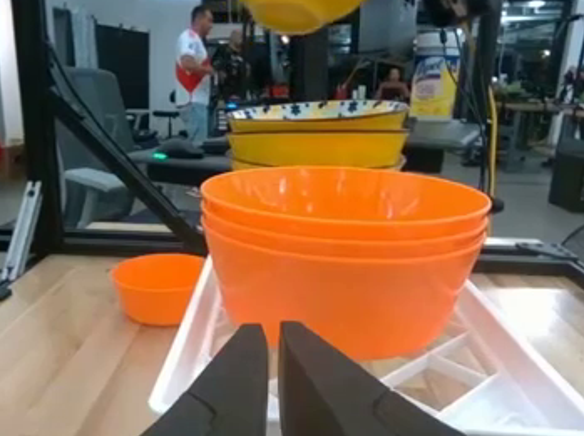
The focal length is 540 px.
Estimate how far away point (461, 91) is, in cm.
133.9
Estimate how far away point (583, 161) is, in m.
4.37
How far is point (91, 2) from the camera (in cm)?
553.5
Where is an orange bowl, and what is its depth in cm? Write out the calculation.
Position in the image: (377, 304)
Edges: (222, 292), (454, 302)
Size in the image = sqrt((454 - 222)^2 + (302 - 292)^2) = 232 px
Physical size: about 8.6 cm
Distance = focal length * physical size / size in the image = 540 * 8.6 / 232 = 20.0 cm
